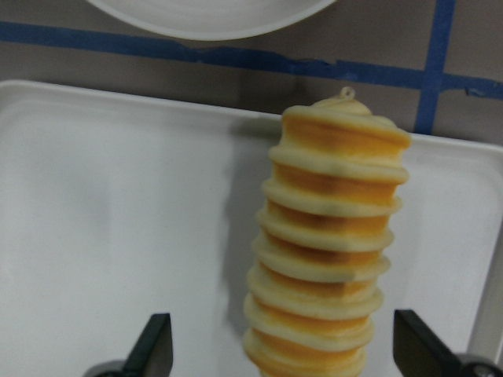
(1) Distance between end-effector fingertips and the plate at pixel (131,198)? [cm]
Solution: 10.4
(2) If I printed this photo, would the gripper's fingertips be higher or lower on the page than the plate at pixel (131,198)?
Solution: lower
